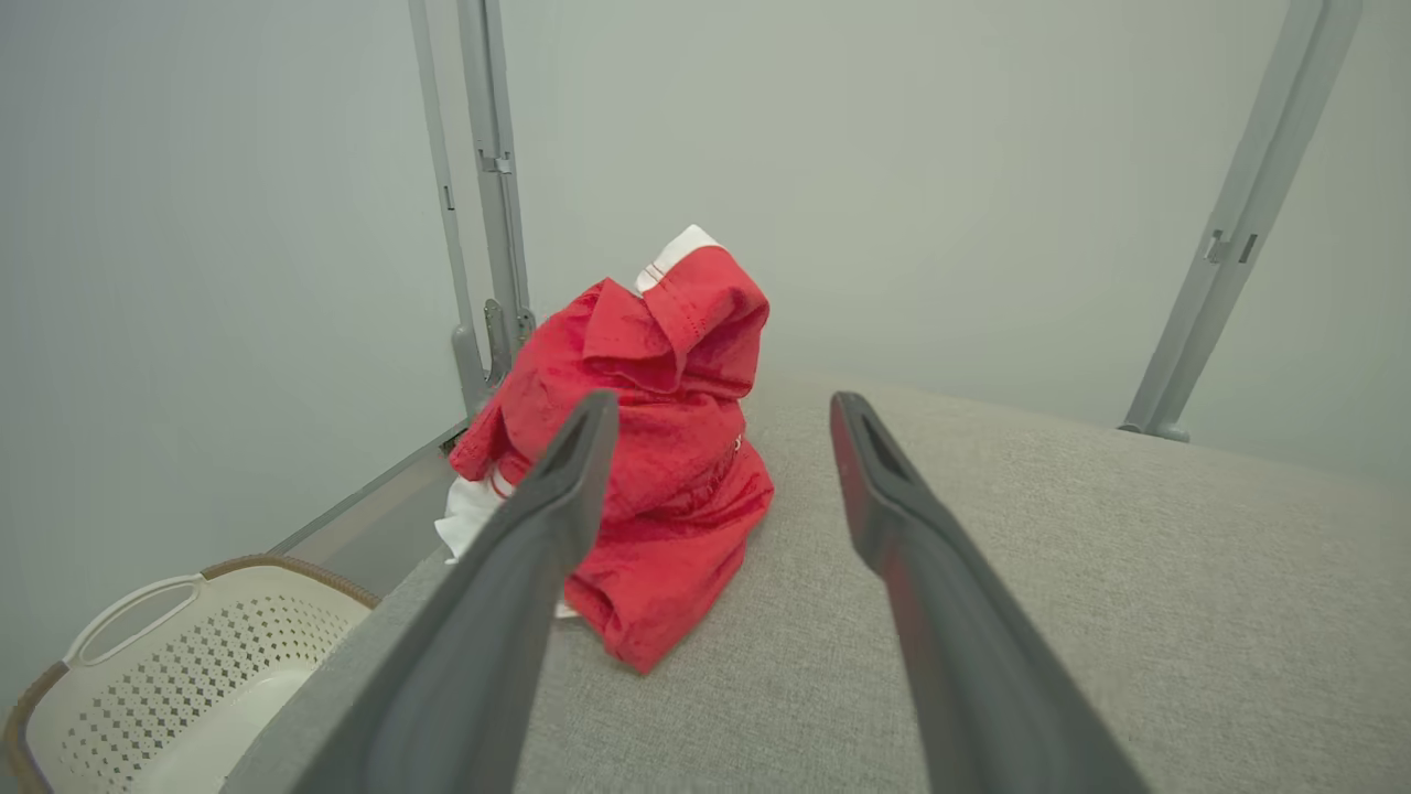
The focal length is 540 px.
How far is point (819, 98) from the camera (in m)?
0.677
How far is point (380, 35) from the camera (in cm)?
62.5
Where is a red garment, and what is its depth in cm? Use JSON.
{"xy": [664, 345], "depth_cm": 25.2}
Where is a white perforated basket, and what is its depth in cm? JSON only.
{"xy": [139, 718], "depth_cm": 48.1}
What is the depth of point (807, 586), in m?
0.286
